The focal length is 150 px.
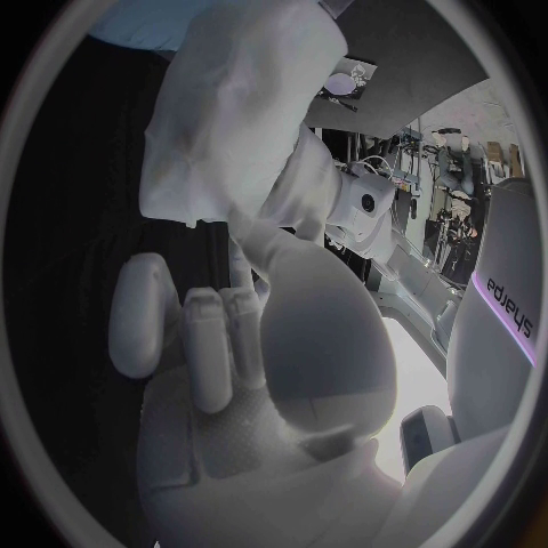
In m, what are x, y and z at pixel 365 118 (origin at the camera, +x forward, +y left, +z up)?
(0.360, -0.328, 0.425)

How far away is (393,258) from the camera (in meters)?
0.332

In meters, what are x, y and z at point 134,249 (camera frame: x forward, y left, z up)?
(0.480, 0.551, 0.079)

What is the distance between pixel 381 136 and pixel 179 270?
1.072 meters

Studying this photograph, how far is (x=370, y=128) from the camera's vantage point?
15.98 inches

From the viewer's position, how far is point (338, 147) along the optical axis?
134.8 cm

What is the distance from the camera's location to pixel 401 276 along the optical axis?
12.87 inches

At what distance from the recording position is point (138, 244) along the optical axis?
0.501 metres

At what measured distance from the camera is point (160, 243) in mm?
609

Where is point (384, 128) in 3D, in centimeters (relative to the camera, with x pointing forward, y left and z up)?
(37.2, -41.9, 42.6)

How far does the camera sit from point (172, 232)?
67.2cm

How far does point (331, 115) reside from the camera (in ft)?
1.313

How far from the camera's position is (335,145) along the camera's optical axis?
135.6 cm
